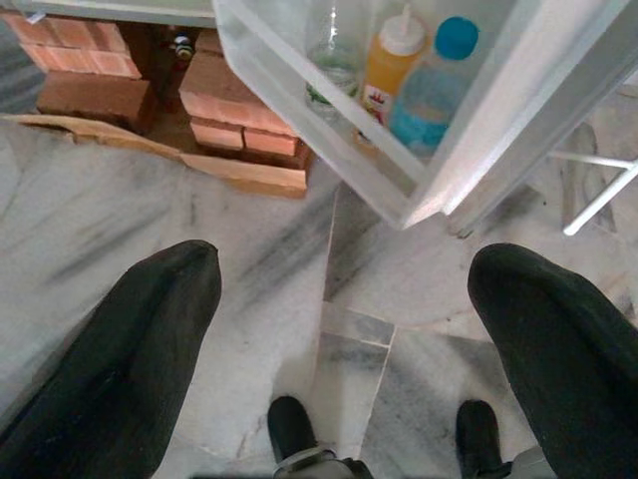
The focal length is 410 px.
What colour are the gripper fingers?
Black
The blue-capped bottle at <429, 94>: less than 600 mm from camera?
Yes.
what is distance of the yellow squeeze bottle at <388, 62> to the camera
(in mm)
Around 367 mm.
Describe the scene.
A camera looks down at a grey and white marble-like floor, with two dark gripper fingers reaching in from the sides and a person's dark shoes at the bottom. At the top, an open white fridge door holds several bottles on its shelf. To the left, reddish bricks sit on a piece of cardboard beneath the appliance.
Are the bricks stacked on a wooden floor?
No, the floor is marble-like stone.
